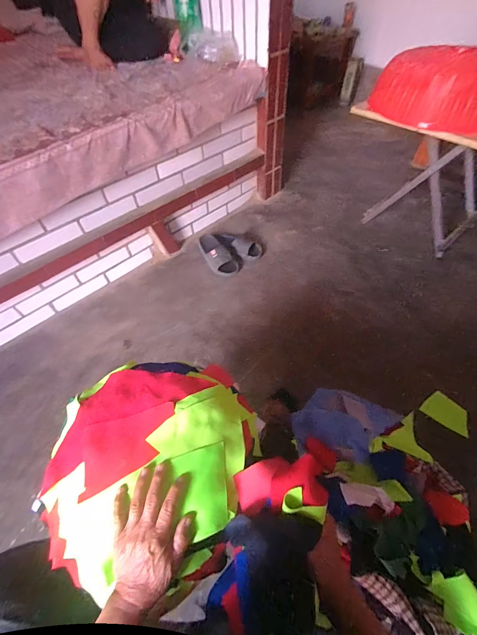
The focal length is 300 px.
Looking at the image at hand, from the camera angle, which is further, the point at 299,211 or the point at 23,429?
the point at 299,211

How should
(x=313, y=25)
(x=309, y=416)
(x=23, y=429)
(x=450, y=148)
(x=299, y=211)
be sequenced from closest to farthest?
(x=309, y=416) → (x=23, y=429) → (x=450, y=148) → (x=299, y=211) → (x=313, y=25)

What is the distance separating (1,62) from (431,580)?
2.215 metres

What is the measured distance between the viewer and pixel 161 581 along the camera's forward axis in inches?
15.16

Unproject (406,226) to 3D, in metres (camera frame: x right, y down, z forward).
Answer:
(0.874, -0.476, 1.547)

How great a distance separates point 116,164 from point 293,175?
134.2cm

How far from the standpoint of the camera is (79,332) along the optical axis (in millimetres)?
1181

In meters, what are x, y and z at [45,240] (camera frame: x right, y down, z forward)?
(-0.667, -0.267, 1.027)

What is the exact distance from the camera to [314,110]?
236.9 cm

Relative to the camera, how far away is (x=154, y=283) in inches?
52.93

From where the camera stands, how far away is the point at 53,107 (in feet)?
3.191

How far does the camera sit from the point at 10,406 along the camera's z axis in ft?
3.434

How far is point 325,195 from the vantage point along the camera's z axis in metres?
1.611

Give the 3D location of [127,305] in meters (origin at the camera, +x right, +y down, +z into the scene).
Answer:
(-0.471, -0.050, 1.257)

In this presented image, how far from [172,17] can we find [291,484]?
1922mm

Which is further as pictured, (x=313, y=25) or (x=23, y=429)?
(x=313, y=25)

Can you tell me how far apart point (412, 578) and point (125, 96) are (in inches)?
64.75

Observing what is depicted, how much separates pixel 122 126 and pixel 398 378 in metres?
1.246

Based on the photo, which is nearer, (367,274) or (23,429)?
(23,429)

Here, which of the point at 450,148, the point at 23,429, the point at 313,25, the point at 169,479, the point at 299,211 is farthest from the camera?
the point at 313,25

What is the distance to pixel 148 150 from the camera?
1062 millimetres

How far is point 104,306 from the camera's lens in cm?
125.1

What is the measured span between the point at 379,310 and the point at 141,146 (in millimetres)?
1071
